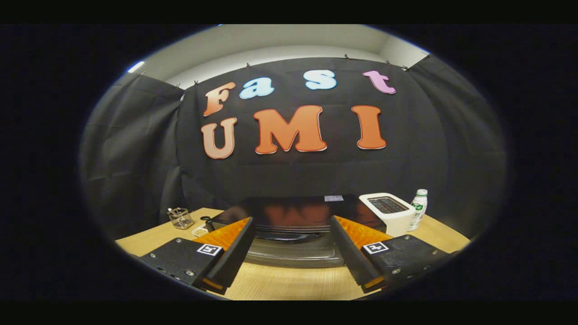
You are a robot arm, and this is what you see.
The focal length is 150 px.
The little dish near x=200, y=231 — depth? Reply in plain English.
Answer: The z-distance from the camera to the little dish near x=200, y=231 is 43.4 cm.
Say the depth of the white pop-up toaster near x=388, y=212. Reply in plain English.
Answer: The range from the camera to the white pop-up toaster near x=388, y=212 is 32.5 cm.
Tell me how far into the scene the handle near x=289, y=235 sits, measured from the camera. Reply in plain English.
Answer: The range from the camera to the handle near x=289, y=235 is 23.5 cm.
How distant is the handle near x=289, y=235 from the spot at pixel x=304, y=148? Reply in plain English.
Answer: The spot at pixel x=304, y=148 and the handle near x=289, y=235 are 58.3 cm apart.
What's the camera depth reading for the spot at pixel x=304, y=148? Reply in plain English.
Answer: The estimated depth of the spot at pixel x=304, y=148 from the camera is 75.7 cm.
So is the spot at pixel x=272, y=272 further from the camera than 10 cm, would you say? Write 1 for yes and 0 for no.
Answer: 1
Let me know the depth of the spot at pixel x=295, y=189. Reply in plain English.
Answer: The z-distance from the camera to the spot at pixel x=295, y=189 is 78.9 cm.
Estimate the camera's range to the spot at pixel x=184, y=145. Reply in plain English.
Answer: The picture puts the spot at pixel x=184, y=145 at a depth of 82.1 cm.
